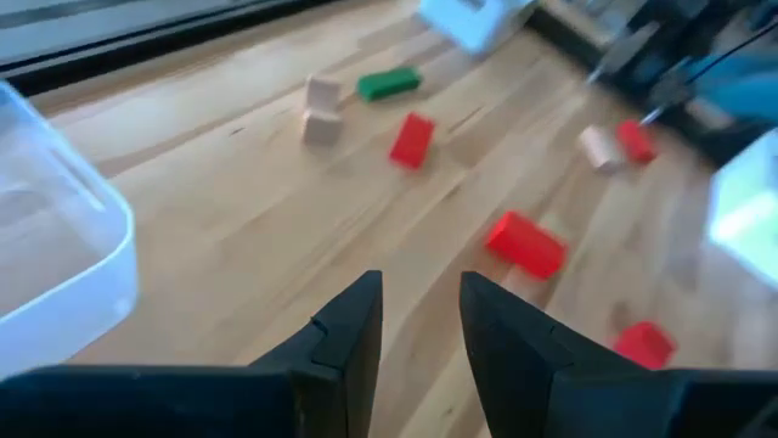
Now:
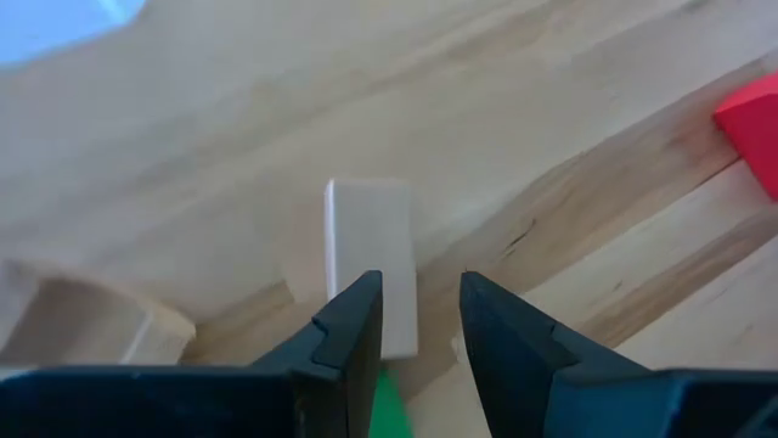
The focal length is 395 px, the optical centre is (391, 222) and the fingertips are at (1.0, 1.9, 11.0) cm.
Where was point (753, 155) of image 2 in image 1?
[517, 259]
